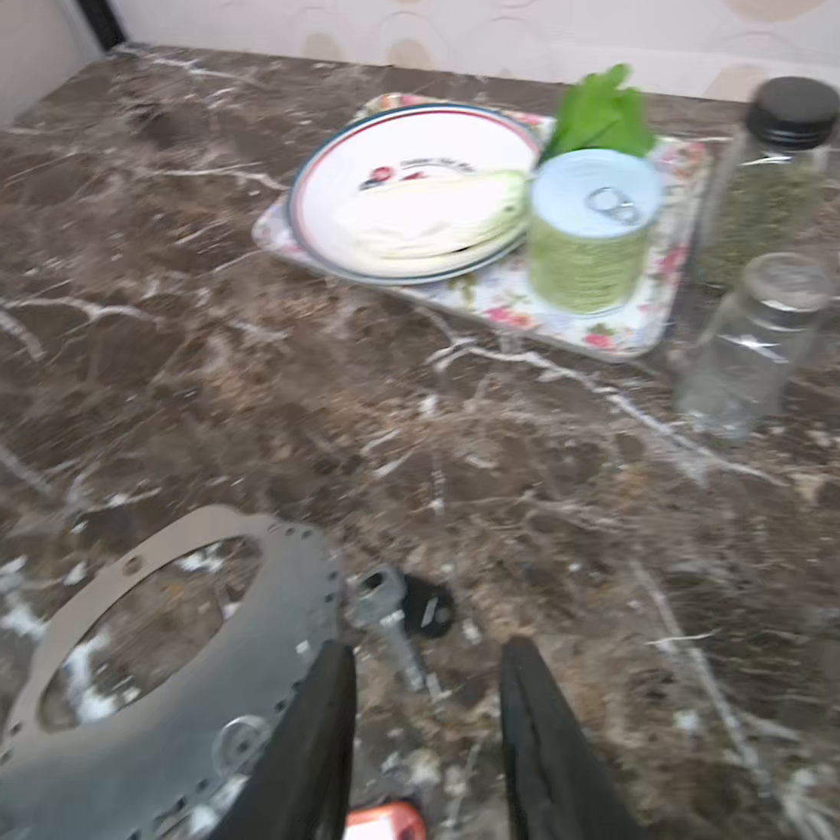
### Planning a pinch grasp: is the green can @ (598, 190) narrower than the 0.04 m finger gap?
no

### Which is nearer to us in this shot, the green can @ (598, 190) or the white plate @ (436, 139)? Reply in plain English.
The green can.

